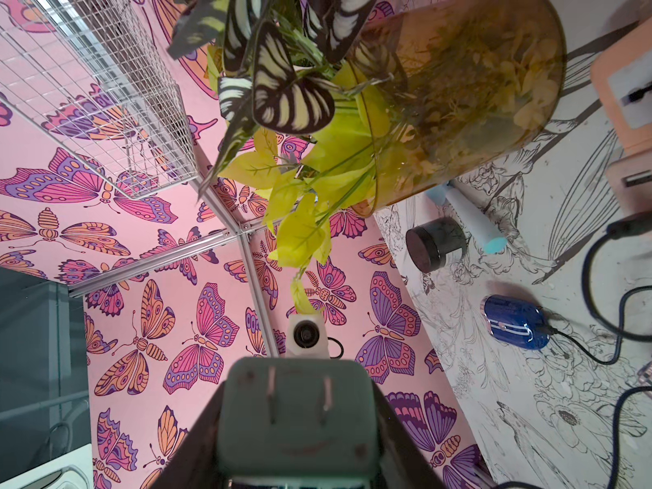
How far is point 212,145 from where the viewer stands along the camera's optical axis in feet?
1.733

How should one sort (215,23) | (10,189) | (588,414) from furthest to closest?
1. (10,189)
2. (588,414)
3. (215,23)

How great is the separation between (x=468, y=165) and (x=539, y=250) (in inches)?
4.93

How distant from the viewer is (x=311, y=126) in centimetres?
13.3

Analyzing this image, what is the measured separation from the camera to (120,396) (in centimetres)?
73.1

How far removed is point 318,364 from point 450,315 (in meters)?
0.543

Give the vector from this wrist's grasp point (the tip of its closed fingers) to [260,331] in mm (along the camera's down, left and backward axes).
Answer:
(185, 185, -692)

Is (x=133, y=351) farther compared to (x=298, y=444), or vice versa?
(x=133, y=351)

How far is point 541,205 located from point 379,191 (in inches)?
7.03

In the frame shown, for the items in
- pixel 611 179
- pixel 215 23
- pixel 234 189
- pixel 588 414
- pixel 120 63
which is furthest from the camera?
pixel 234 189

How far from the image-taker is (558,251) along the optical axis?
29.8 cm

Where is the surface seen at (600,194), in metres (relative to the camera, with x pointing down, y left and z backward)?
(-0.037, -0.216, -0.244)

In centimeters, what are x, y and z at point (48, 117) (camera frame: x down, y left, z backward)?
(-17.6, 41.4, -36.2)

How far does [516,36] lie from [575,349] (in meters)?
0.291

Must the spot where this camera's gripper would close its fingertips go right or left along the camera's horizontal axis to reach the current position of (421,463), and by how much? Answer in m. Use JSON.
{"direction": "right", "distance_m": 0.031}

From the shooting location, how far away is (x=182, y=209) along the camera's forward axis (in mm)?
672

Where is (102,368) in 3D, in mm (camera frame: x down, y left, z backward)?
(344, 662, -748)

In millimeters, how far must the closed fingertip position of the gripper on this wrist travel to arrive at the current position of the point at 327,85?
141

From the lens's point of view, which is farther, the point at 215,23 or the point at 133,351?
the point at 133,351

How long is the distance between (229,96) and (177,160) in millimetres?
341

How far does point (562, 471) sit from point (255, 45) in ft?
1.892

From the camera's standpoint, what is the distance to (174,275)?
0.829m

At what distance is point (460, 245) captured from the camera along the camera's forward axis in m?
0.432

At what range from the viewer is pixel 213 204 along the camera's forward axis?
2.101ft

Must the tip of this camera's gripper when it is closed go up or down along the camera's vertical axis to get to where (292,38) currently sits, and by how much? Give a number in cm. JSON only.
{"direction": "up", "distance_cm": 16.5}

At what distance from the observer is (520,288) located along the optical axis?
36.2cm
